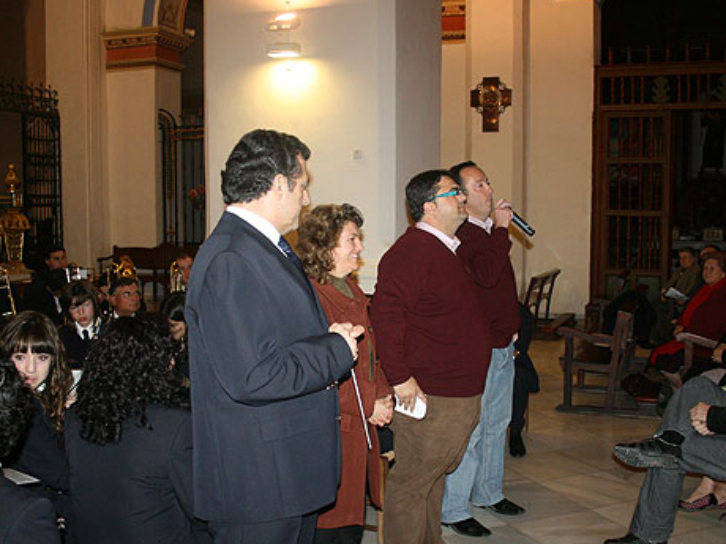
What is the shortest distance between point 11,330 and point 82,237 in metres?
9.41

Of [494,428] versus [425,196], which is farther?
[494,428]

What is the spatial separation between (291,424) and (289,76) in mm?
4336

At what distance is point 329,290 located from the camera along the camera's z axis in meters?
2.97

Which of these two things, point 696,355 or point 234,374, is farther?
point 696,355

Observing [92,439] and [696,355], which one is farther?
[696,355]

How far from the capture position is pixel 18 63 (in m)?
14.8

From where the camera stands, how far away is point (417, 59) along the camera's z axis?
19.7 feet

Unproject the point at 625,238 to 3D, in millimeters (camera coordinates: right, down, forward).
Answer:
(3344, -422, 10208)

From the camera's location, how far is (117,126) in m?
12.1

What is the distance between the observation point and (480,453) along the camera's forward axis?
4.01 m

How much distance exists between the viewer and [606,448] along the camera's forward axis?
5.18 metres

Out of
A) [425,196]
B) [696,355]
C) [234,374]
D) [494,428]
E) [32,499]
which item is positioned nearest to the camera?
[32,499]

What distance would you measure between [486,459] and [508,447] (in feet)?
3.87

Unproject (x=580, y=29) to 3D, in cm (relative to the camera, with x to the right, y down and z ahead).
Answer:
(266, -298, 991)

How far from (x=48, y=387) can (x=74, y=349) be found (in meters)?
1.14

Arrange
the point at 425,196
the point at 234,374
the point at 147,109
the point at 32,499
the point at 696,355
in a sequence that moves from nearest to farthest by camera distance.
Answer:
the point at 32,499 < the point at 234,374 < the point at 425,196 < the point at 696,355 < the point at 147,109

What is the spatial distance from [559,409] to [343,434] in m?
3.79

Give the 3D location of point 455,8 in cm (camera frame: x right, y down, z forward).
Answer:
(114, -325, 1003)

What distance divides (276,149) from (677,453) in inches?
90.4

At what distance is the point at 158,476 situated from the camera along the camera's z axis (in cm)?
222

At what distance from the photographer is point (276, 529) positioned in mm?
2082

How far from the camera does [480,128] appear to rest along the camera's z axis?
10.0m
